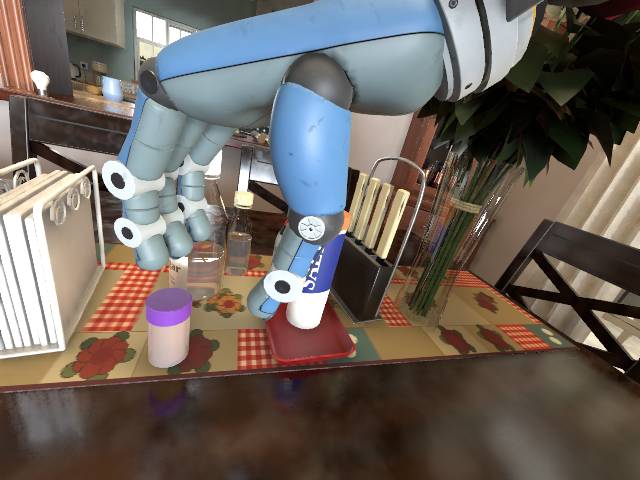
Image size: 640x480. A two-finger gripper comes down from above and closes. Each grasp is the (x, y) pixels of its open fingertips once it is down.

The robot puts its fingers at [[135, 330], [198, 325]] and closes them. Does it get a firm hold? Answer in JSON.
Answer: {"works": true}

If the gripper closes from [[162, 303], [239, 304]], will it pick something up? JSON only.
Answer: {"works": false, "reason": "slips"}

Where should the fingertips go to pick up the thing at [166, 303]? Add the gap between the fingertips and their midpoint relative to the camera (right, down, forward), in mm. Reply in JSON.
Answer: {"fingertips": [[132, 328], [201, 319]], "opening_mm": 61, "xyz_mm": [-154, 85, 262]}

